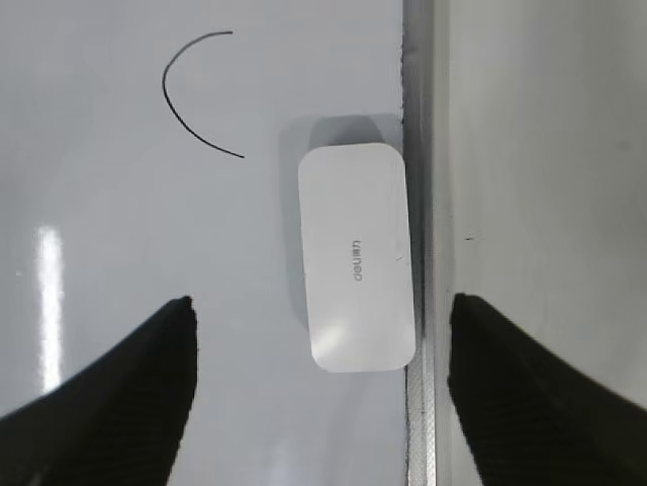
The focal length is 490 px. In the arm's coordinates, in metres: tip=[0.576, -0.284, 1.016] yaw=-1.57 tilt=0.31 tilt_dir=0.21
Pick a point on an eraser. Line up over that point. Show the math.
Eraser: at (356, 256)
Where the gripper would land: (334, 237)
Error right in the image ≈ 0.012 m
Error up in the image ≈ -0.011 m
Image right, in the arm's axes = (cos(yaw), sin(yaw)) = (cos(-1.57), sin(-1.57)) = (0.001, -1.000)
Image up, in the arm's axes = (-sin(yaw), cos(yaw)) = (1.000, 0.001)
Move = error right × image right + error up × image up = 0.012 × (0.001, -1.000) + (-0.011) × (1.000, 0.001) = (-0.011, -0.012) m
New position = tip + move = (0.576, -0.284) + (-0.011, -0.012) = (0.565, -0.296) m
Length of the move = √((-0.011)² + (-0.012)²) = 0.016 m
Lined up before the move (within 0.02 m)? 0.016 < 0.02, so yes
